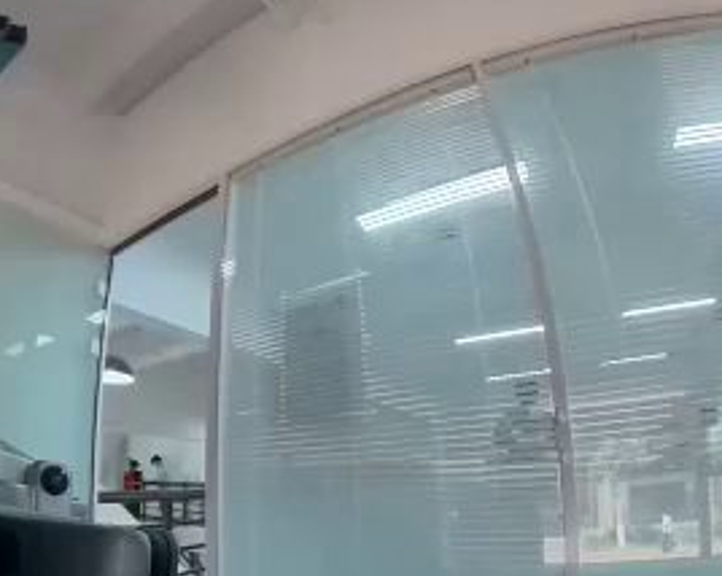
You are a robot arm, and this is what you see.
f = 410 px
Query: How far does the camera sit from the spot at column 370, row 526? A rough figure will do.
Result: Roughly 97 cm
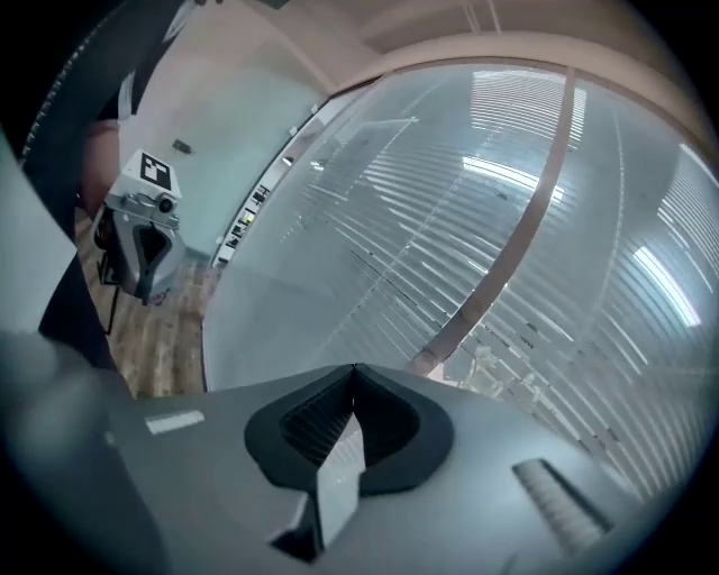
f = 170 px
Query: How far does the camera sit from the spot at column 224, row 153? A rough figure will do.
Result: Roughly 112 cm
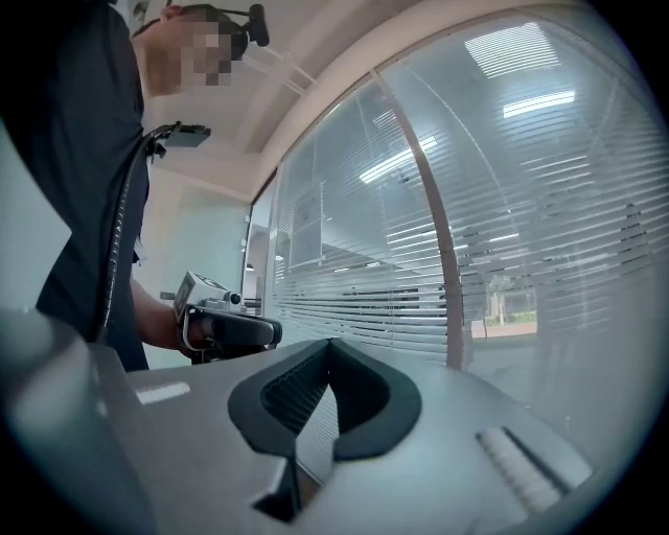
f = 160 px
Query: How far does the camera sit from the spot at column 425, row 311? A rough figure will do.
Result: Roughly 35 cm
